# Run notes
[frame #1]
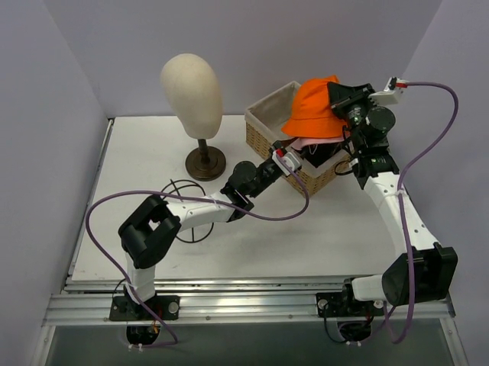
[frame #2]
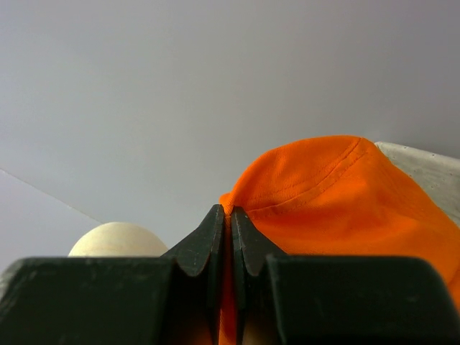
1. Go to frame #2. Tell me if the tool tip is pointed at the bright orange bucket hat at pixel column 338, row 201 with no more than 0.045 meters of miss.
No
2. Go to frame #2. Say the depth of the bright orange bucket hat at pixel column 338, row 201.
Close to 0.200 meters.
